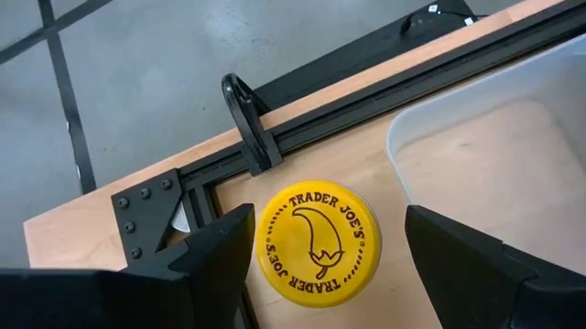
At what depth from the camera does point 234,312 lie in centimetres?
8.7

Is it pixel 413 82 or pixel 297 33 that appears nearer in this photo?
pixel 413 82

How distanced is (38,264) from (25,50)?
5.565 feet

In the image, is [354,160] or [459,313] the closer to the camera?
[459,313]

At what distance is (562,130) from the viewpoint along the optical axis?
0.635 feet

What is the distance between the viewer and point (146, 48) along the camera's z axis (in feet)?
4.154

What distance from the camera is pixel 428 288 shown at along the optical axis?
89 millimetres

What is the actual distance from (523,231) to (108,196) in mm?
324

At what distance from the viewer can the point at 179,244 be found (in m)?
0.073

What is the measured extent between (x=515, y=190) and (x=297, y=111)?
160 mm

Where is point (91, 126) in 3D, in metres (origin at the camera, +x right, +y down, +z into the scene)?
(-0.893, -0.180, 1.282)

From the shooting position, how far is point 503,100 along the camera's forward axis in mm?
201

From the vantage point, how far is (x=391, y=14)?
106.9cm

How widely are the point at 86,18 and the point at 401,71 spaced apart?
1674 mm

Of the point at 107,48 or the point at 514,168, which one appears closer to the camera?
the point at 514,168

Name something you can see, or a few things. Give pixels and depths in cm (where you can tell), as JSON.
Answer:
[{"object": "yellow lid", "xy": [319, 242], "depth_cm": 11.3}, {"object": "clear bin", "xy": [495, 156]}]

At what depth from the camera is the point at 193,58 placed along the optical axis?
3.984ft

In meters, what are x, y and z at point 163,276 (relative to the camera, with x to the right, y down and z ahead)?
(-0.026, 0.021, 0.057)
